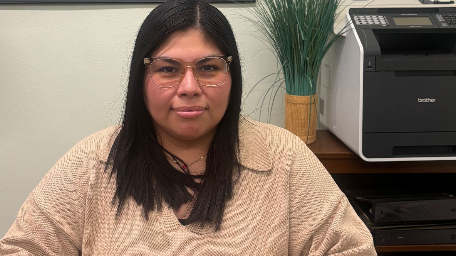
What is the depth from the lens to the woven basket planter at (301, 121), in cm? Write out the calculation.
Edges: (307, 95), (306, 143)
Physical size across the line of sight ≈ 19.5 cm
Apparent size = √((307 − 306)² + (143 − 95)²) = 48 px
Focal length ≈ 490 px
Distance from the camera = focal length × physical size ÷ apparent size = 490 × 19.5 ÷ 48 = 199.1 cm
